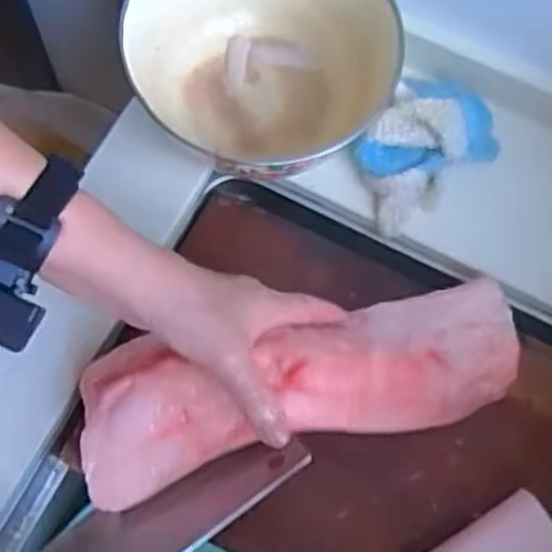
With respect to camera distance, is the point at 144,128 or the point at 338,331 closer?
the point at 338,331

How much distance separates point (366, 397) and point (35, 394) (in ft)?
0.753

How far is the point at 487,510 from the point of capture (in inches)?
21.09

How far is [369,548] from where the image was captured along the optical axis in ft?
1.739

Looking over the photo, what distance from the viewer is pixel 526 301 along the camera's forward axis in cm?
59.7

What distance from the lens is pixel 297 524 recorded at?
0.540m

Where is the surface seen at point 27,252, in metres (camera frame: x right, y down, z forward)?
(-0.132, -0.013, 0.404)

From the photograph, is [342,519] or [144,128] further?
[144,128]

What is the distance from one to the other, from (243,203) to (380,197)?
0.358 ft

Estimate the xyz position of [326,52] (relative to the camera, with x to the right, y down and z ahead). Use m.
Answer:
(0.041, -0.183, 0.621)

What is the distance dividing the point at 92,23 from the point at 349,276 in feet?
1.546

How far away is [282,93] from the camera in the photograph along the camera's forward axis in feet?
2.038

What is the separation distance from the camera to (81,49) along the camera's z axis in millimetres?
924

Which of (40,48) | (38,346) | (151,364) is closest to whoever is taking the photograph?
(151,364)

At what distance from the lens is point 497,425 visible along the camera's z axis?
0.564 meters

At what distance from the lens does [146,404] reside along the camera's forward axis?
0.472m

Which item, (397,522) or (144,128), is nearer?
(397,522)

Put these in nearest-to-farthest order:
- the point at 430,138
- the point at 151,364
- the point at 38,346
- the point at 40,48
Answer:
the point at 151,364 < the point at 38,346 < the point at 430,138 < the point at 40,48

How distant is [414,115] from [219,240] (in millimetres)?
180

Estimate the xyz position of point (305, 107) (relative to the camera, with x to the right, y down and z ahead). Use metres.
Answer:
(0.024, -0.136, 0.614)

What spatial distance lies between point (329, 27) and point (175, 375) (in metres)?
0.312

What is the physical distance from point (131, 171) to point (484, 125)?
0.282 metres

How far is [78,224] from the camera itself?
1.337 ft
